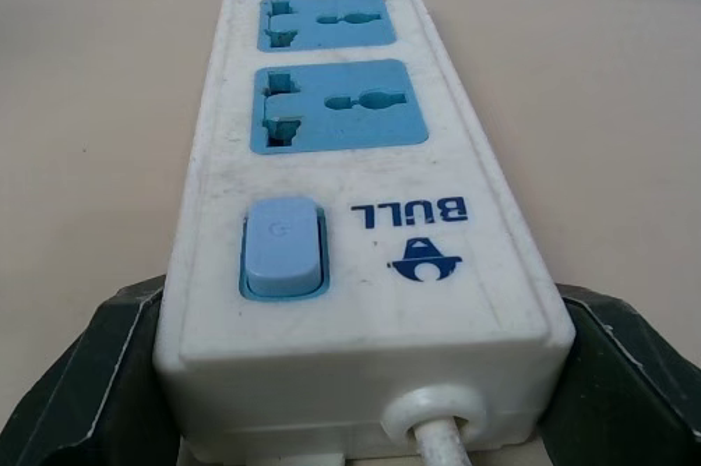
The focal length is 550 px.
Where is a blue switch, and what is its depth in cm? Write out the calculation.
Position in the image: (282, 247)
Opposite edges: (245, 247), (321, 247)
Size in the image = 321 − 245 = 76 px
True size ≈ 1.1 cm
Depth = focal length × true size ÷ size in the image = 550 × 1.1 ÷ 76 = 8.0 cm
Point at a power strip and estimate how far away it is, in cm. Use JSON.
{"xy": [360, 293], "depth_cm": 7.5}
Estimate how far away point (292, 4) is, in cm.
14.6
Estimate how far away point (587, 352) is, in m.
0.07
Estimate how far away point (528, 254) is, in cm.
7.9
